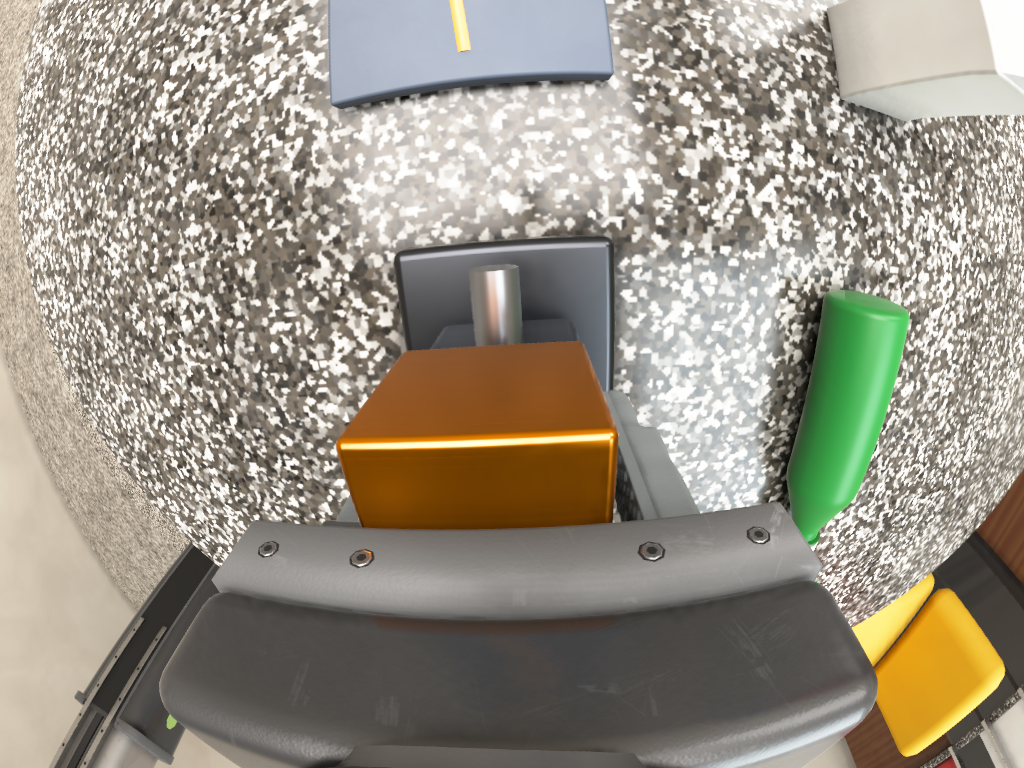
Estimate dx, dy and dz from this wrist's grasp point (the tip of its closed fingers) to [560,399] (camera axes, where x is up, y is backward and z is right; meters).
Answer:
(0.010, 0.083, 0.006)

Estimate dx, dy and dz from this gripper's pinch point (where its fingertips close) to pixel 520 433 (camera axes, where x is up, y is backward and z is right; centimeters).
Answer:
(0.5, 9.3, -0.1)

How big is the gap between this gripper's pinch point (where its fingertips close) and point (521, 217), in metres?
0.094

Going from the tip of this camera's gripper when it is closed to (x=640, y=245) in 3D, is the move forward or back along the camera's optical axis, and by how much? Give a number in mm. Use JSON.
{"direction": "forward", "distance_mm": 29}

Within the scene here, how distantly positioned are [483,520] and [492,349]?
0.048m

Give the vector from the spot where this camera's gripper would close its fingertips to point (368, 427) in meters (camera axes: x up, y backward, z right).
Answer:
(0.005, 0.089, -0.029)

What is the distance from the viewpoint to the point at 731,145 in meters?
0.169

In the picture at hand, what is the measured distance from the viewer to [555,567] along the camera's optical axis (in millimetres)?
65

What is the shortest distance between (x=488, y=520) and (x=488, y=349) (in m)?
0.048

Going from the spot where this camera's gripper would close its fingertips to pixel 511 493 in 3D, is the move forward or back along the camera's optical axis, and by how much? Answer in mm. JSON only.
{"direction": "back", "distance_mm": 90}

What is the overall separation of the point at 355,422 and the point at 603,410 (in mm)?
46

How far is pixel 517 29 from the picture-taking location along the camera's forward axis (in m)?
0.143

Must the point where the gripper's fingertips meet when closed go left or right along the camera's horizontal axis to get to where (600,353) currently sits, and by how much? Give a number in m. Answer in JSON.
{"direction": "right", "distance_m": 0.038}

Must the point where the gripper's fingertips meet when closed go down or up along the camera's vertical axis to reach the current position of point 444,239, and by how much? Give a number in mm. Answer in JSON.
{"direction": "up", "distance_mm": 82}

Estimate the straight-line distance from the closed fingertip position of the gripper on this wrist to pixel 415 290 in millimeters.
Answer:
76

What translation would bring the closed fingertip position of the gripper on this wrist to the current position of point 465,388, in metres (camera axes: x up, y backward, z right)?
(0.012, 0.075, -0.012)

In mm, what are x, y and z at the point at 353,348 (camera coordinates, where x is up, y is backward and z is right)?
(19, -218, -84)

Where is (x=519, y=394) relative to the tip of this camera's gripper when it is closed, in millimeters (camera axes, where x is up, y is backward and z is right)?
(11, 80, -1)

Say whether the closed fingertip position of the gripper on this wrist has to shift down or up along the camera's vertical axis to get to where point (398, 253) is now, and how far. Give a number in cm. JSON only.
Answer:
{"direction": "up", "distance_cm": 7.2}

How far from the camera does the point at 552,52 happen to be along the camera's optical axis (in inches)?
5.80
